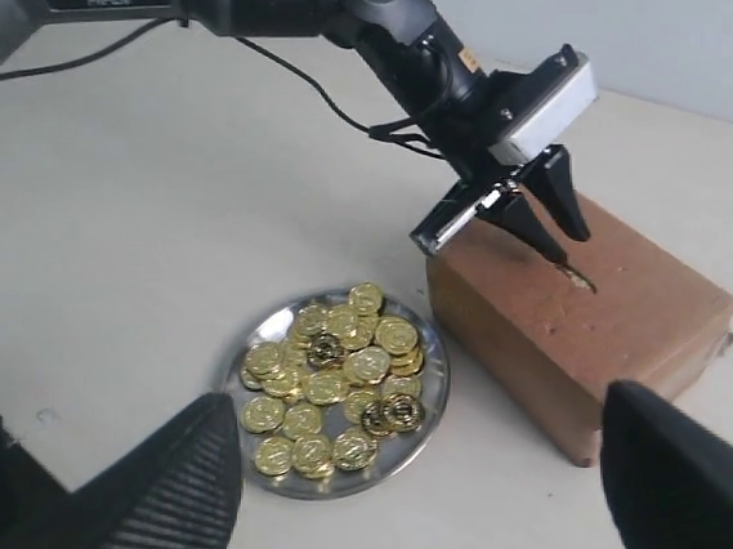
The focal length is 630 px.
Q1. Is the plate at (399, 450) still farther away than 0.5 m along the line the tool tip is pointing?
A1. No

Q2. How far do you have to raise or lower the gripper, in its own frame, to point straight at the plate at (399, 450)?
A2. Down 0.253 m

